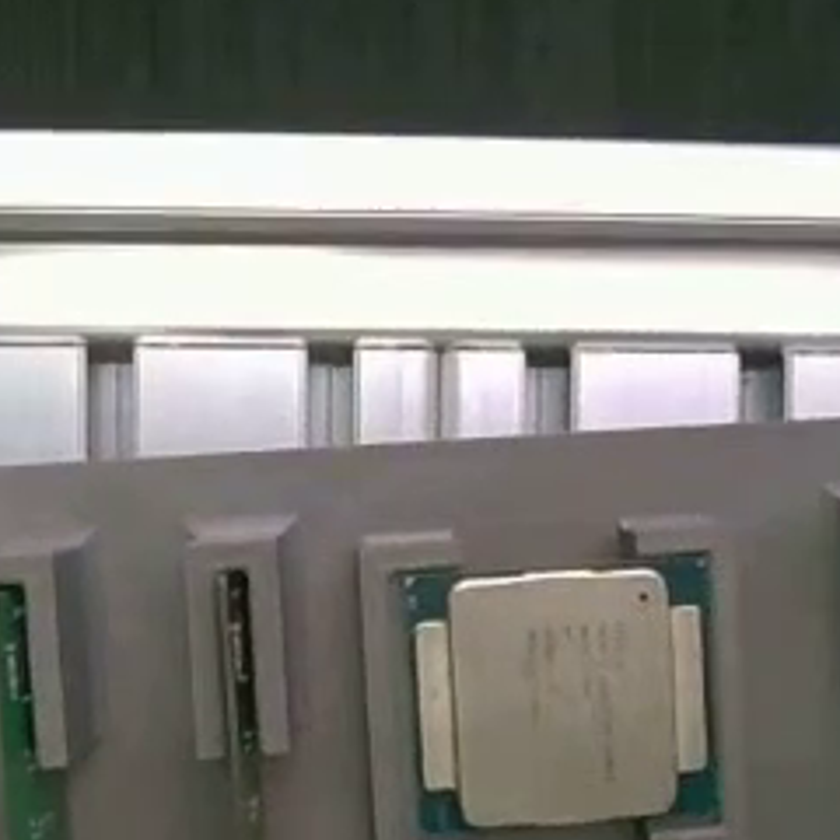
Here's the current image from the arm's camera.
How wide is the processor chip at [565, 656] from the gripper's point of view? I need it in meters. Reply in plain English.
A gripper closing on the processor chip at [565, 656] needs an opening of about 0.038m.

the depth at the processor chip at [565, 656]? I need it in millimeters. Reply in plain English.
The camera sees the processor chip at [565, 656] at a depth of 235mm.

